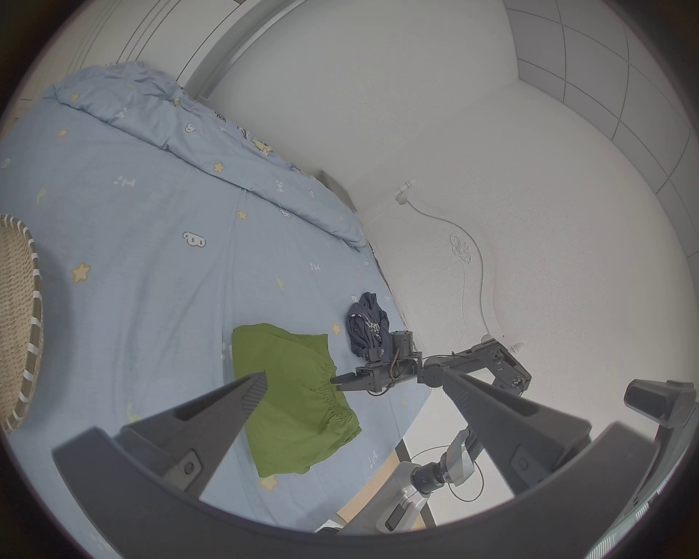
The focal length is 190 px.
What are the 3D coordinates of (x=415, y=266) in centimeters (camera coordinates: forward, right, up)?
(124.7, 44.5, 8.9)

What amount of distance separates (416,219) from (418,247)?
0.749 ft

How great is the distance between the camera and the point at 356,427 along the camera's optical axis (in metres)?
0.378

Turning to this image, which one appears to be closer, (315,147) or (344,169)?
(315,147)

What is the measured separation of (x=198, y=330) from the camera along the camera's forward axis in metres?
0.258

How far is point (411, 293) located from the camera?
1230 millimetres

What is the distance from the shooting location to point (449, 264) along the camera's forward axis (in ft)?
3.680

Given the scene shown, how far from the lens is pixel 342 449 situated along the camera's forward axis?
33.9 centimetres

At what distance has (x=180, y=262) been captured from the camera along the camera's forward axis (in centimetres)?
28.0

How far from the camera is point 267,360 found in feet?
1.034

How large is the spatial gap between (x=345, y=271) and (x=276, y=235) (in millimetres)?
368

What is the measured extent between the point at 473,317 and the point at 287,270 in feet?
3.422

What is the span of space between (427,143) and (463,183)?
62.7 centimetres

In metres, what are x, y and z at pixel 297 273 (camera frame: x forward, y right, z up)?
(0.571, -0.162, 0.019)

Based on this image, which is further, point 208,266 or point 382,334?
point 382,334

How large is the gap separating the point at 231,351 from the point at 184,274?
0.168m

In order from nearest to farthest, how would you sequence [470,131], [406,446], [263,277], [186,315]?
[186,315] < [263,277] < [406,446] < [470,131]

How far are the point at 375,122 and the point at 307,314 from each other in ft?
5.671

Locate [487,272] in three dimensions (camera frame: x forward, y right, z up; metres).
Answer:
(0.980, 0.822, 0.043)

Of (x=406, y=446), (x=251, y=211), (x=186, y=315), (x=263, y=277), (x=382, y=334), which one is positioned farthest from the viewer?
(x=406, y=446)

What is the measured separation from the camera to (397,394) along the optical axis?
0.656m

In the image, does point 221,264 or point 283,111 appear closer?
point 221,264

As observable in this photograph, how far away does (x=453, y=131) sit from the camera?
1301 millimetres
